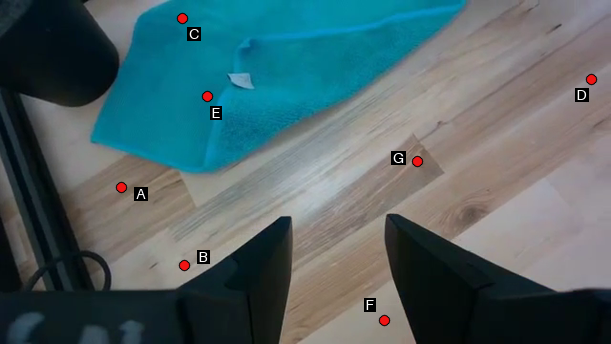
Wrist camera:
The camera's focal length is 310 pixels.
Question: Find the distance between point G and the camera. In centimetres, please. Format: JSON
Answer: {"result_cm": 25.0}

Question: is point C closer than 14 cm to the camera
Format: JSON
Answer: {"result": false}

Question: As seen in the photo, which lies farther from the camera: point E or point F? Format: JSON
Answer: {"result": "point E"}

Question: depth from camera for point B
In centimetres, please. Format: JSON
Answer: {"result_cm": 24.8}

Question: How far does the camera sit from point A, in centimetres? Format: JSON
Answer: {"result_cm": 27.0}

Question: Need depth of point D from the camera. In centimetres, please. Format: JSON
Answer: {"result_cm": 25.3}

